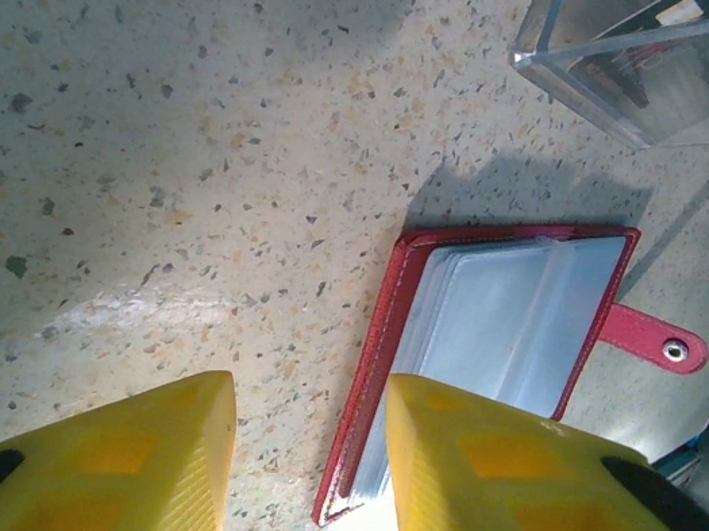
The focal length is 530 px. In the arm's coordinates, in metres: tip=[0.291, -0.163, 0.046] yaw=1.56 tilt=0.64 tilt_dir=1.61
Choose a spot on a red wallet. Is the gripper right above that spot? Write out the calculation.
Red wallet: at (636, 333)
Where the gripper would land: (215, 302)
Offset right in the picture ≈ 0.201 m
Offset up in the picture ≈ -0.088 m
Picture right, in the arm's axes = (cos(yaw), sin(yaw)) = (cos(1.56), sin(1.56)) = (0.011, 1.000)
Picture up, in the arm's axes = (-sin(yaw), cos(yaw)) = (-1.000, 0.011)
Move = offset right * picture right + offset up * picture up = 0.201 * (0.011, 1.000) + (-0.088) * (-1.000, 0.011) = (0.090, 0.200) m
Goal = tip + move = (0.291, -0.163) + (0.090, 0.200) = (0.381, 0.037) m
Distance to move = sqrt(0.090^2 + 0.200^2) = 0.219 m
Lined up (within 0.02 m)? 0.219 >= 0.02, so no
